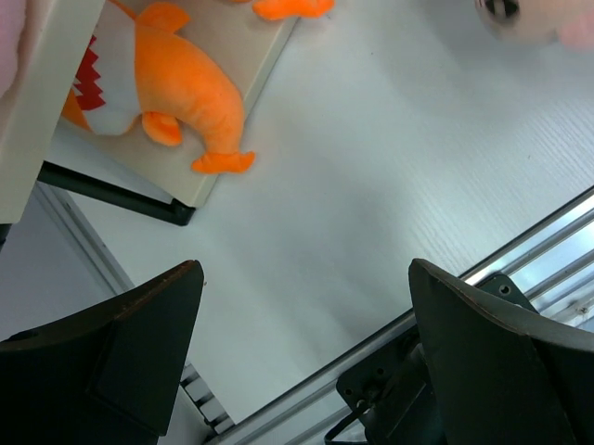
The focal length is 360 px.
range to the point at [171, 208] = 37.5 centimeters
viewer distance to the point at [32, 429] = 6.3 centimeters
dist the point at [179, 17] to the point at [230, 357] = 34.2 centimeters
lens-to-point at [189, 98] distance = 29.9 centimeters
